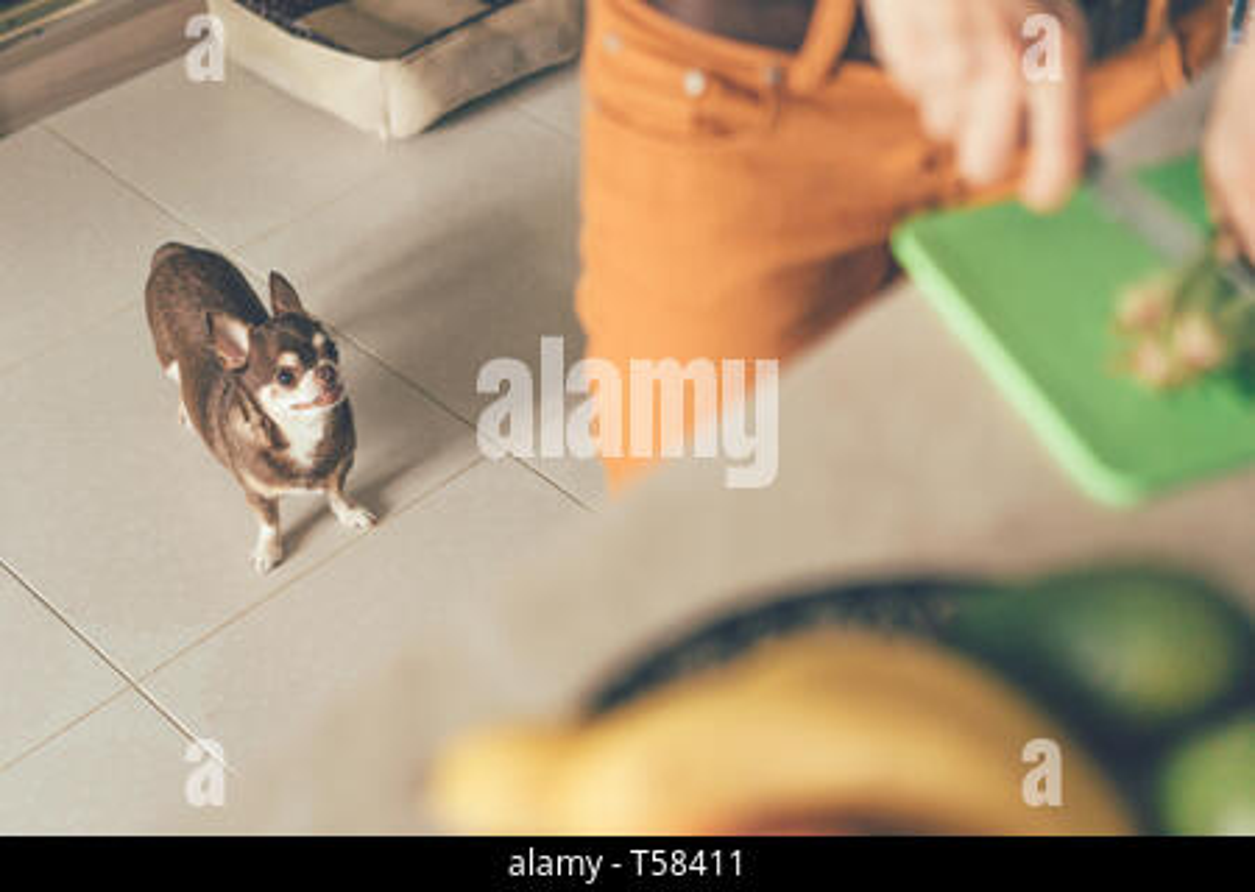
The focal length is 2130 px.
**Question:** distance camera the chihuahua dog at [255, 386]
Tell me briefly.
**Answer:** Approximately 1.78 meters.

